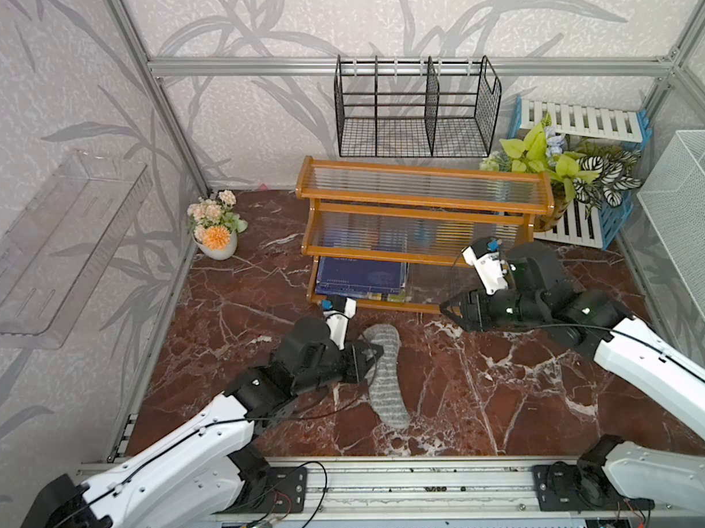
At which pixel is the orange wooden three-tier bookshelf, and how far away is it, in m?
(376, 235), 1.076 m
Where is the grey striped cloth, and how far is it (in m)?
(391, 409), 0.730 m
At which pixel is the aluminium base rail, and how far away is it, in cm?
(461, 491), 76.3 cm
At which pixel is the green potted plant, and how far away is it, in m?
(540, 149), 0.943 m
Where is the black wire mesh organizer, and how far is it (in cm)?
(405, 107), 107.2 cm
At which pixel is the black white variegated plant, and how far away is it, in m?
(613, 164), 0.913 m
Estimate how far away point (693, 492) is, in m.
0.50
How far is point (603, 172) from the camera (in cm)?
88.8
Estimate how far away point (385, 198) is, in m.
0.81
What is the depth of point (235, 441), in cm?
53.8
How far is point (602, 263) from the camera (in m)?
1.07
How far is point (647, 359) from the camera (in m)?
0.49
